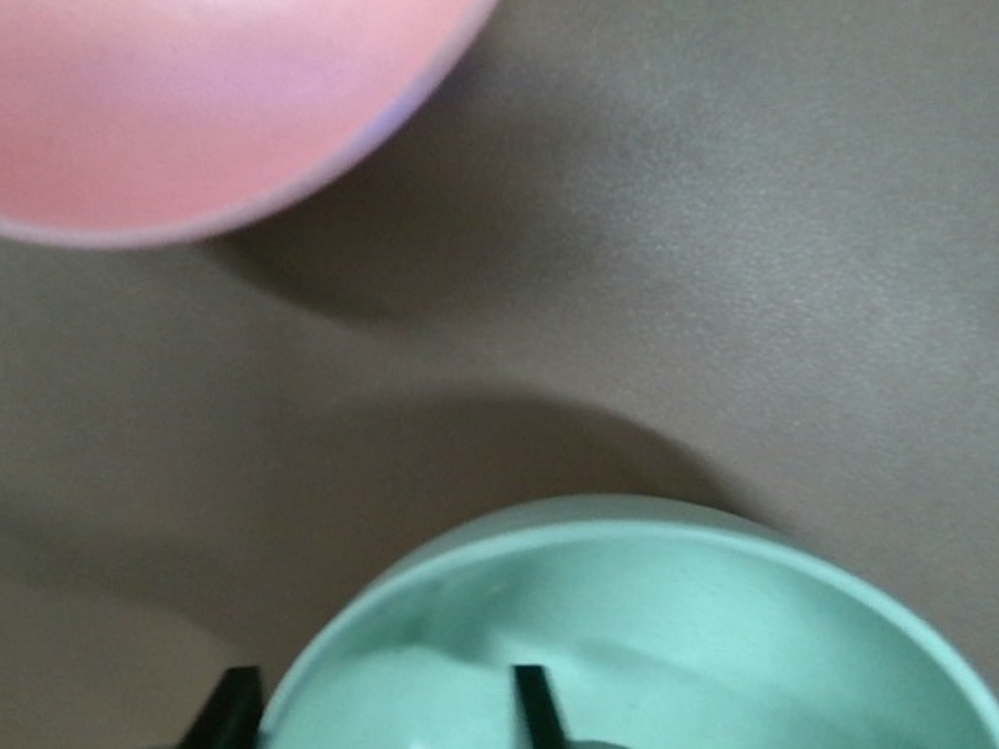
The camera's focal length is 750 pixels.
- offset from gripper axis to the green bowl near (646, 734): right: 6.2cm, then down: 1.7cm
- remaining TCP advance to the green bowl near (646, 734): 1.5cm
